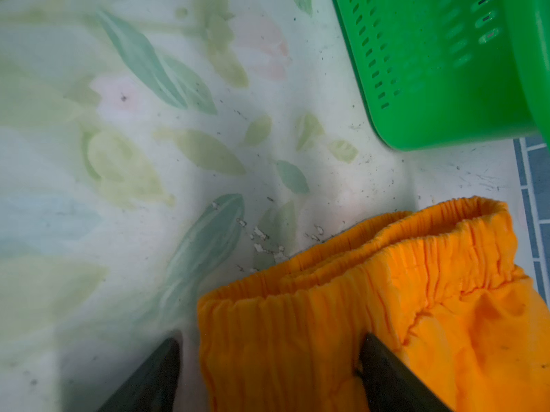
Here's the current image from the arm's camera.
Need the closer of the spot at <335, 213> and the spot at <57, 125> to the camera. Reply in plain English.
Of the spot at <335, 213> and the spot at <57, 125>, the lower depth value goes to the spot at <57, 125>.
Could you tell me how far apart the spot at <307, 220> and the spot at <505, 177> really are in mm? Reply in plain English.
The spot at <307, 220> and the spot at <505, 177> sit about 426 millimeters from each other.
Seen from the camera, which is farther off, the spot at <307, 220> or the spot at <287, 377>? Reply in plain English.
Between the spot at <307, 220> and the spot at <287, 377>, the more distant from the lens is the spot at <307, 220>.
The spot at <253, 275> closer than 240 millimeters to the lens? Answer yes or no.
yes
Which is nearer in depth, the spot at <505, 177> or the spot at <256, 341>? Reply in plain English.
Looking at the spot at <505, 177> and the spot at <256, 341>, what sits nearer the lens is the spot at <256, 341>.
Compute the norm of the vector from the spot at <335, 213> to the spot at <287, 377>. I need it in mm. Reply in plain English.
Straight-line distance, the spot at <335, 213> to the spot at <287, 377>: 102 millimeters.
